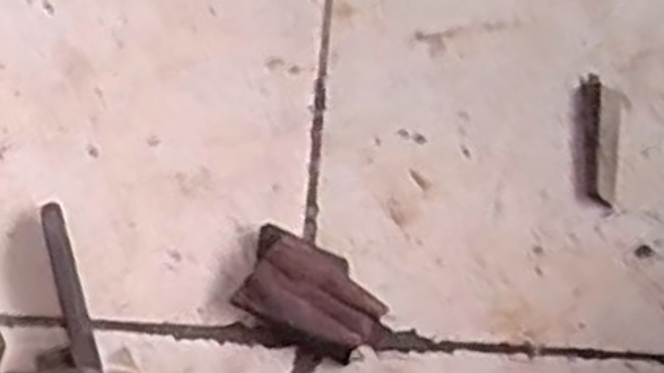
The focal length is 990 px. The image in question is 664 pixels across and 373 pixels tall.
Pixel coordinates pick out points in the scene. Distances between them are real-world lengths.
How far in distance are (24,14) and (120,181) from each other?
204mm

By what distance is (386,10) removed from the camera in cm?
89.6

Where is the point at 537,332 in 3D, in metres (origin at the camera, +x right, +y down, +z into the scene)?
(0.155, 0.110, 0.757)

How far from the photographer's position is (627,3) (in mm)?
890

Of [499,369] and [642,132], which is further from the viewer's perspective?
[642,132]

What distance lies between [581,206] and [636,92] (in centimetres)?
12.7

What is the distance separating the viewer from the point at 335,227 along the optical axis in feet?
2.607

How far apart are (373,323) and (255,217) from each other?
0.136m

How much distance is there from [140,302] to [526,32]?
40.4 cm

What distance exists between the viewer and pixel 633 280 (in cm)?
76.9

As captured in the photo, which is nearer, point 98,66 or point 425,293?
point 425,293

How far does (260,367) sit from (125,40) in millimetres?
329

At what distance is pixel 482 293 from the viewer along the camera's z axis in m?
0.767

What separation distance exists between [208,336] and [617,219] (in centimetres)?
33.4

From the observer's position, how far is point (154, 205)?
80.4 centimetres

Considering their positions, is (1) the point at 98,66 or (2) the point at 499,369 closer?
(2) the point at 499,369

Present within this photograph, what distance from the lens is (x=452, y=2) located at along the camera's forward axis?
892mm

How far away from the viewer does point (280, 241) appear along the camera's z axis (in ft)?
2.531

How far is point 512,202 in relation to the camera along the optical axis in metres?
0.796

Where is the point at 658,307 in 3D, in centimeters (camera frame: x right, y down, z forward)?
(25.0, 9.2, 76.4)

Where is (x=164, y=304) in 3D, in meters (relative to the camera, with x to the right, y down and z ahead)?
(-0.129, 0.090, 0.767)
